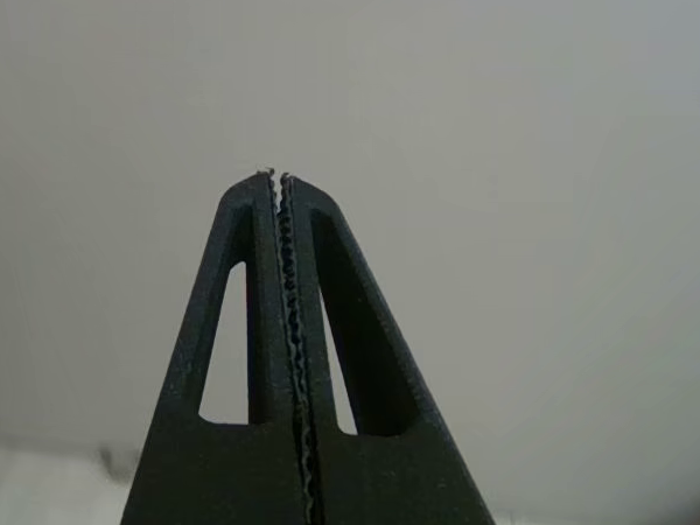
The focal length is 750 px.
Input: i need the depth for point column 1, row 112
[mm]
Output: 489
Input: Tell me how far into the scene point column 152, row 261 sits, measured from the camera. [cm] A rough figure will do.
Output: 59
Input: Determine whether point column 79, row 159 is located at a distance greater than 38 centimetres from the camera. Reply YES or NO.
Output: YES
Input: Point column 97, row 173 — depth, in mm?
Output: 527
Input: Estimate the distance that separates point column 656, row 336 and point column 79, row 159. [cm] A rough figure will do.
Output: 46
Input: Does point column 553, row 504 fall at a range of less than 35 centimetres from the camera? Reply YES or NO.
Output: NO
